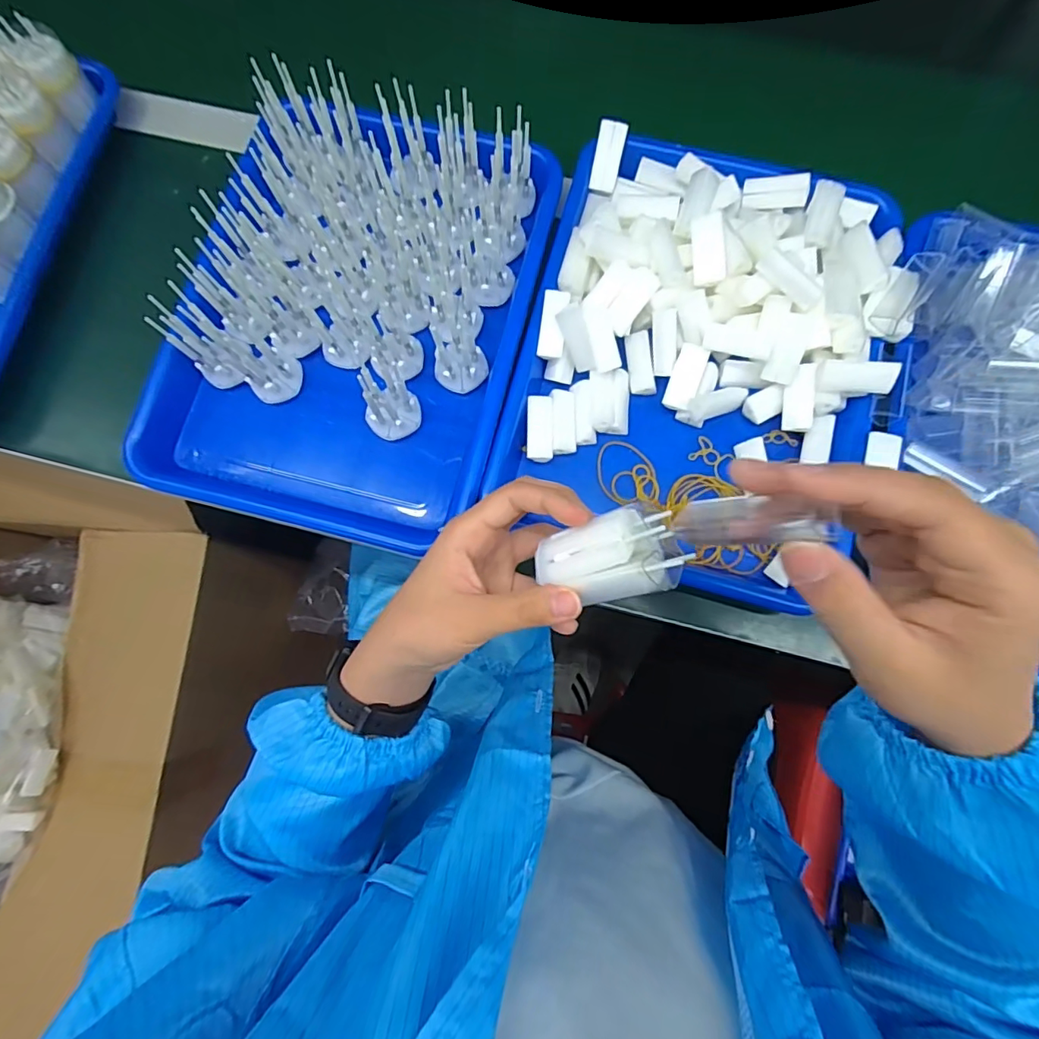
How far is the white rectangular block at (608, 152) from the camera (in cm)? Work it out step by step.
Opposite edges: (615, 120), (601, 194)
Actual size ≈ 5.8 cm
Size in the image = √((615 - 601)² + (194 - 120)²) = 75 px
Focal length ≈ 520 px
Distance = focal length × actual size / size in the image = 520 × 5.8 / 75 = 40.2 cm
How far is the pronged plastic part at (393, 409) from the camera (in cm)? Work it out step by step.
Opposite edges: (362, 368), (415, 432)
Actual size ≈ 5.7 cm
Size in the image = √((415 - 362)² + (432 - 368)²) = 83 px
Distance = focal length × actual size / size in the image = 520 × 5.7 / 83 = 35.7 cm
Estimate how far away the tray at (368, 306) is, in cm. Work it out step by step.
Opposite edges: (397, 81), (281, 523)
Actual size ≈ 34.0 cm
Size in the image = √((397 - 281)² + (523 - 81)²) = 457 px
Distance = focal length × actual size / size in the image = 520 × 34.0 / 457 = 38.7 cm
